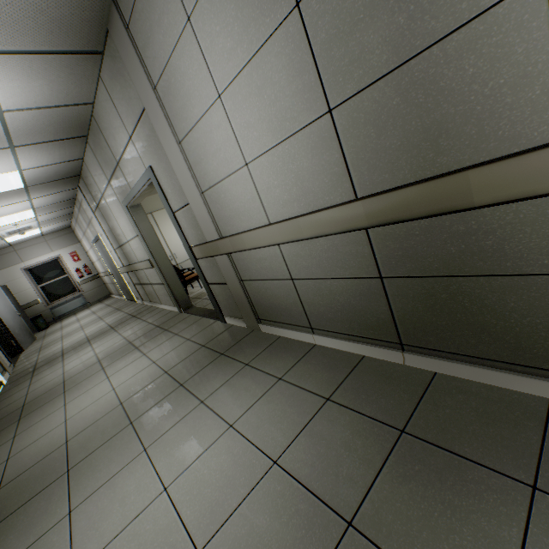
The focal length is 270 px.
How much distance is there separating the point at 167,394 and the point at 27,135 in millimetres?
3949

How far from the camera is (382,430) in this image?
4.81ft

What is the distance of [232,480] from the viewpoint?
1525 millimetres

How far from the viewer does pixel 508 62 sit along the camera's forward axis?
3.04ft

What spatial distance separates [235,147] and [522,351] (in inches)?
83.8

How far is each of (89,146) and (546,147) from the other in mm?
5765

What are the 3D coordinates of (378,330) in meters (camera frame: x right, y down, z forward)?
(0.72, 0.39, 1.89)

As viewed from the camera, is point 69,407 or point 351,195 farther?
point 69,407

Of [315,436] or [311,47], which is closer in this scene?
[311,47]

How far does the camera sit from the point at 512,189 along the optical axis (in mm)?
1031

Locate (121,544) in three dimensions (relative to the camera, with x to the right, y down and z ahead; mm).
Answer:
(-799, 1407, 1432)

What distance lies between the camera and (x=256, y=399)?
2.08 metres

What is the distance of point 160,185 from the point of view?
331cm

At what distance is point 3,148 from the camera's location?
3.81m

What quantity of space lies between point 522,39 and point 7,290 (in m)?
14.1

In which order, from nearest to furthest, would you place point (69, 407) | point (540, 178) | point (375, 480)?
1. point (540, 178)
2. point (375, 480)
3. point (69, 407)

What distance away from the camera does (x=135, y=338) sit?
4.79 meters

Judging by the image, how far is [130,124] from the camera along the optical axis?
3.17 m

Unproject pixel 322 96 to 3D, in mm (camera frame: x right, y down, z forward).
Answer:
(252, -925, 1427)

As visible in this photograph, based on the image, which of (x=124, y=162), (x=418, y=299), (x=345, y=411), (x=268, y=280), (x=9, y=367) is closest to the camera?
(x=418, y=299)

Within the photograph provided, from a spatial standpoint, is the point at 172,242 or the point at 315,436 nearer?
the point at 315,436

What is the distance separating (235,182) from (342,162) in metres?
1.04

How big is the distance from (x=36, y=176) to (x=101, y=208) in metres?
1.21
